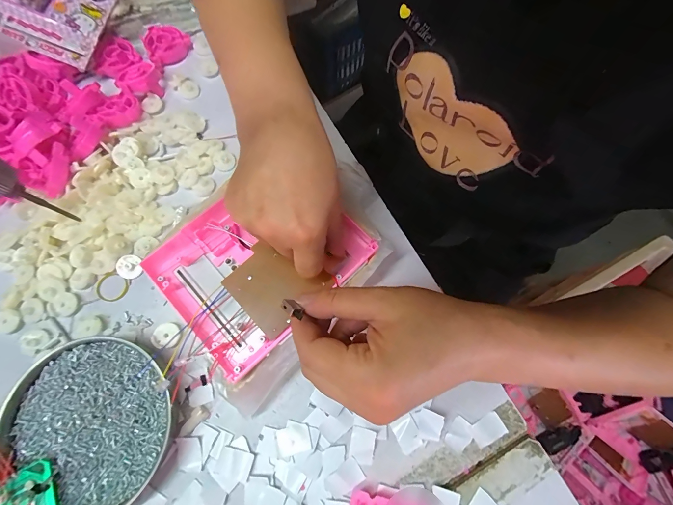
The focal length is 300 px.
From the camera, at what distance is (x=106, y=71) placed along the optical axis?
364 mm

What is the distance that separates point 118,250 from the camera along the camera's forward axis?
0.30 metres

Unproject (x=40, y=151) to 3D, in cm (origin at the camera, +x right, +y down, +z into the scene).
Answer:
(-29.3, -10.1, 29.6)

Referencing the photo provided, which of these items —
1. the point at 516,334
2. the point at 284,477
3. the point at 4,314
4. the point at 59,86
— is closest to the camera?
the point at 516,334

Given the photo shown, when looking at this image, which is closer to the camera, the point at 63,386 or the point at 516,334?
the point at 516,334

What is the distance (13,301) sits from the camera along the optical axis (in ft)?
0.94

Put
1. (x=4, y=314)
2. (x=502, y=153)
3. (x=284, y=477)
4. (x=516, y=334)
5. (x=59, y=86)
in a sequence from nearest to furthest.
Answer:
(x=516, y=334), (x=502, y=153), (x=284, y=477), (x=4, y=314), (x=59, y=86)

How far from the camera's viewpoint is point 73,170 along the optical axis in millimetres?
307

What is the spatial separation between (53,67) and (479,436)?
584 millimetres

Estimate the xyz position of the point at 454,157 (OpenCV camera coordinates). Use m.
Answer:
(0.092, -0.074, 0.233)

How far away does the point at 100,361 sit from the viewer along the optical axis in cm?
26.0

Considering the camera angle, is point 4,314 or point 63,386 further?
point 4,314

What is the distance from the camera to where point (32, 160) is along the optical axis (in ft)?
1.02

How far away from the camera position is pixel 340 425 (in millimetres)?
258

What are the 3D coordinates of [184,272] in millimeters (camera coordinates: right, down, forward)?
(-136, 17, 267)

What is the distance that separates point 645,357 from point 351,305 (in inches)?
7.83

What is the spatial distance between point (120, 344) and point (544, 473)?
1.229ft

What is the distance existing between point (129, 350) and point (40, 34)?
0.38 m

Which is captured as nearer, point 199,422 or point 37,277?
point 199,422

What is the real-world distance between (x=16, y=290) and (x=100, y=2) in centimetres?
34.5

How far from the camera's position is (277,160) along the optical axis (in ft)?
0.63

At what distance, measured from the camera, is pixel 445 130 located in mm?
222
